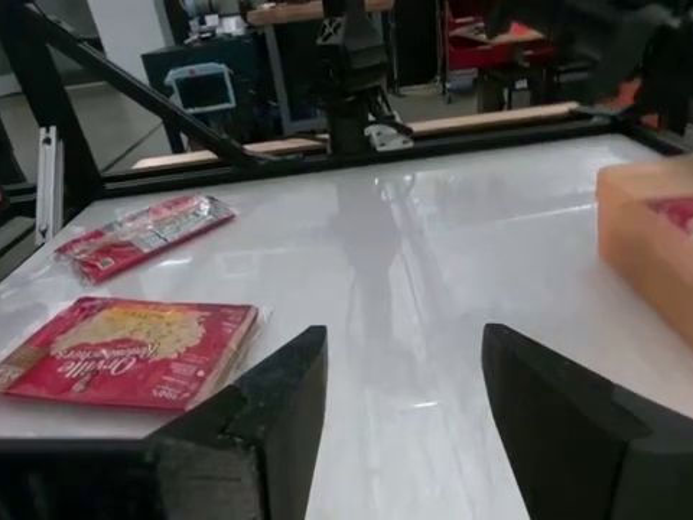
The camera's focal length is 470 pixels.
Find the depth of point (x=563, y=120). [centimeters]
Point (x=563, y=120) appears at a camera distance of 64 centimeters.
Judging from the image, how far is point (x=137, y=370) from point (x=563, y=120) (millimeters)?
distance from point (x=137, y=370) to point (x=563, y=120) is roughly 618 millimeters
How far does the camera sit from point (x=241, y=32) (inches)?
From where the picture was taken, point (x=241, y=32) is about 97 inches away.
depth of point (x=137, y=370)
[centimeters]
The distance between the lens and point (x=137, y=370) is 30 centimeters.
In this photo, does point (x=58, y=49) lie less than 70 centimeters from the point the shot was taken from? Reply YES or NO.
YES
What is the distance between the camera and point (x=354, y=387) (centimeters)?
In this image, the depth of point (x=354, y=387) is roughly 28 centimeters.
